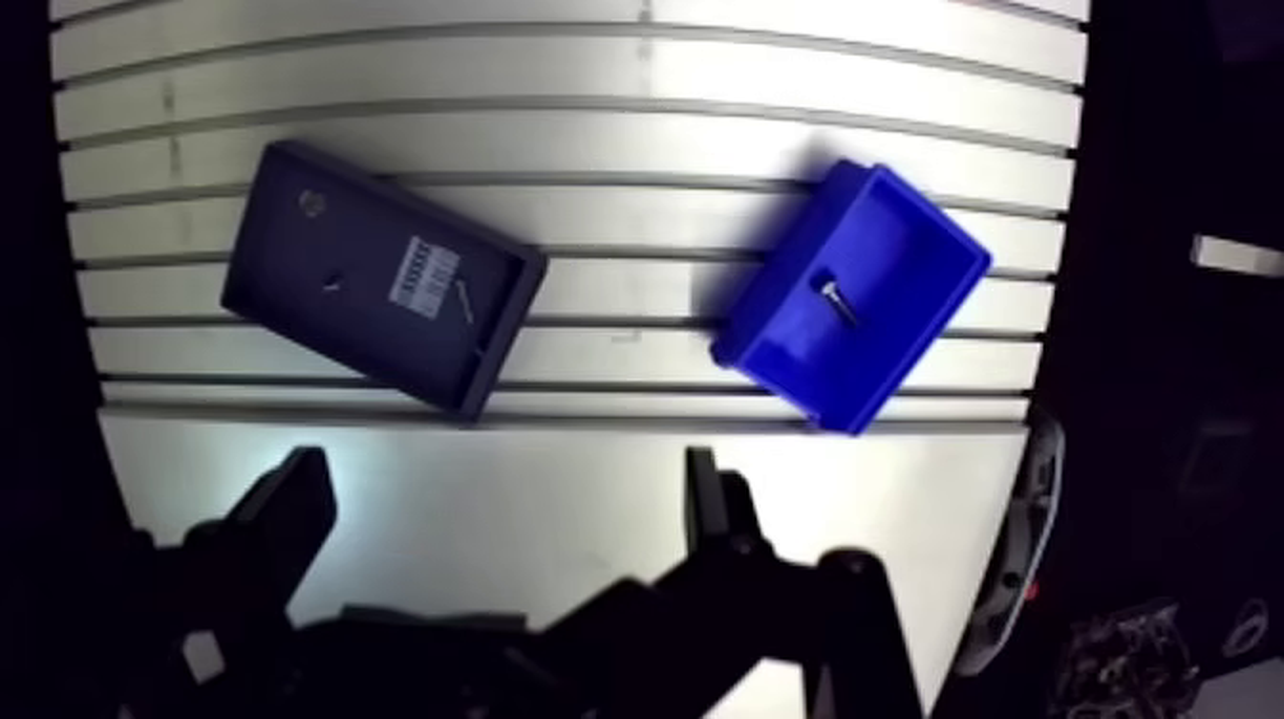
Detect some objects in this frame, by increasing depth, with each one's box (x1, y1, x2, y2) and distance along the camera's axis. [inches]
small metal screw: [298, 189, 327, 218], 18.1 in
dark gray plastic tray: [222, 142, 546, 419], 19.3 in
blue plastic bin: [713, 161, 990, 434], 19.7 in

